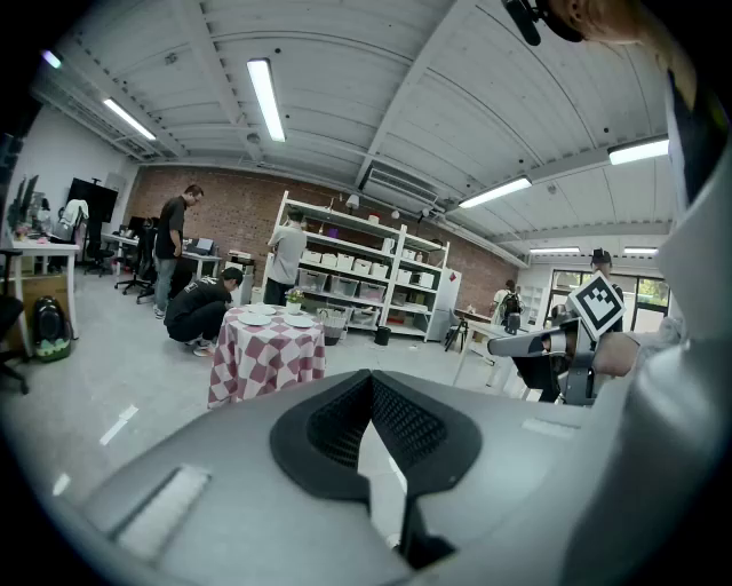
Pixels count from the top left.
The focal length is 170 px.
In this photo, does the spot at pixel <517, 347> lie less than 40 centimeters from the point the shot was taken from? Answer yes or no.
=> yes
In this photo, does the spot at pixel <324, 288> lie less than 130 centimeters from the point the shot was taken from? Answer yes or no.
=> no
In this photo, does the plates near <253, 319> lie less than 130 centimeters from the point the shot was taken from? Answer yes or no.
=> yes
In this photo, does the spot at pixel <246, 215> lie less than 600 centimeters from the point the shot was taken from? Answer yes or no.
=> yes
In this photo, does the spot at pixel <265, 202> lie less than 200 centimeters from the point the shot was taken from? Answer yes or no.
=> no
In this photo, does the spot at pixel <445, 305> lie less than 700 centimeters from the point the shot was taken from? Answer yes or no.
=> yes
